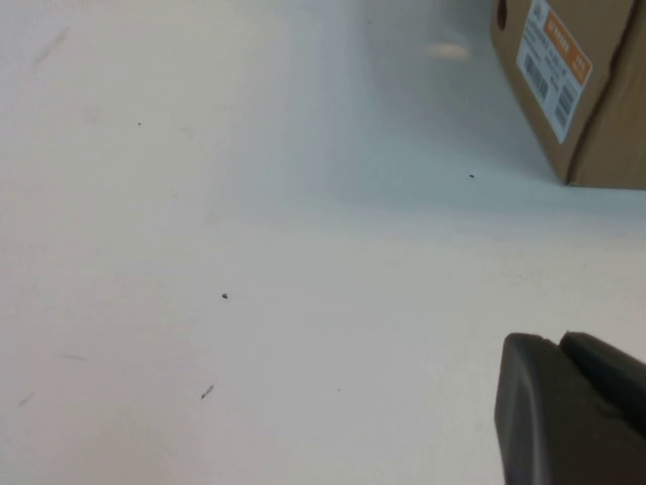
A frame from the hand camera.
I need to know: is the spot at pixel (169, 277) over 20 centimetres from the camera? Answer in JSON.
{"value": true}

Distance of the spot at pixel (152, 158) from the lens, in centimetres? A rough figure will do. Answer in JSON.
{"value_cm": 36}

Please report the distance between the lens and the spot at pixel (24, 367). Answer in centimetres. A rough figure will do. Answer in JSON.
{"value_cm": 25}

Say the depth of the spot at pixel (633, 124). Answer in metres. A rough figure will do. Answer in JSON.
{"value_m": 0.33}

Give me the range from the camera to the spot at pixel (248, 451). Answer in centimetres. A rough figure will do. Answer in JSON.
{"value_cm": 23}

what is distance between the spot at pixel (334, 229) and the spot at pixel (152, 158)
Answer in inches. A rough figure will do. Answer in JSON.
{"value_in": 5}

